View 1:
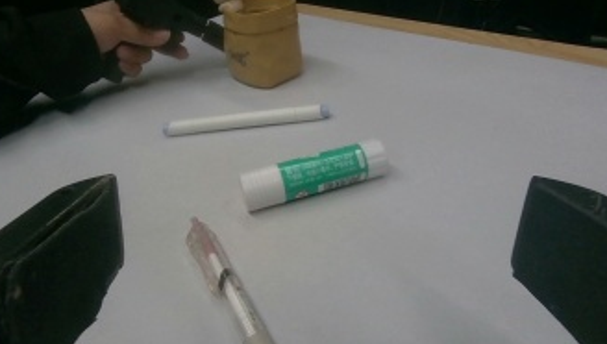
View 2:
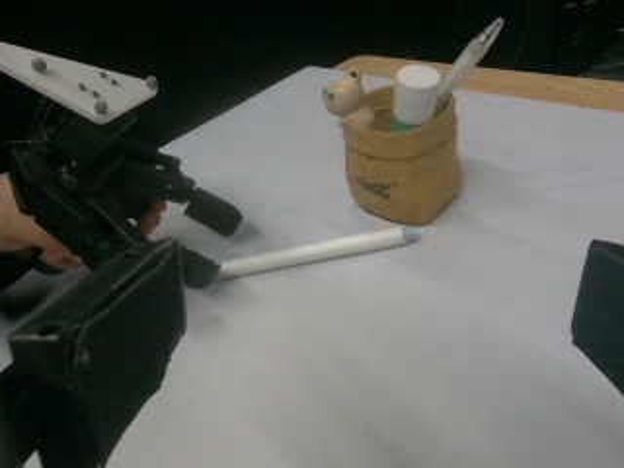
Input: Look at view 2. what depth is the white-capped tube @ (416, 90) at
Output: 23.7 cm
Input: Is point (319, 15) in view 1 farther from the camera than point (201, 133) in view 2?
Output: yes
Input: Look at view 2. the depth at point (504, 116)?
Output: 38.2 cm
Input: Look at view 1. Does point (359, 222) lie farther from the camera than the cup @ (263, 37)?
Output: no
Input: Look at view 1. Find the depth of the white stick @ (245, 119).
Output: 34.3 cm
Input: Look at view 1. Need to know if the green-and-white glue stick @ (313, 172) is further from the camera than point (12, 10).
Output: no
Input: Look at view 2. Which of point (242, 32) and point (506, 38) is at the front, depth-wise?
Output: point (242, 32)
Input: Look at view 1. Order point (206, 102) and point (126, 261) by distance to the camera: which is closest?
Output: point (126, 261)
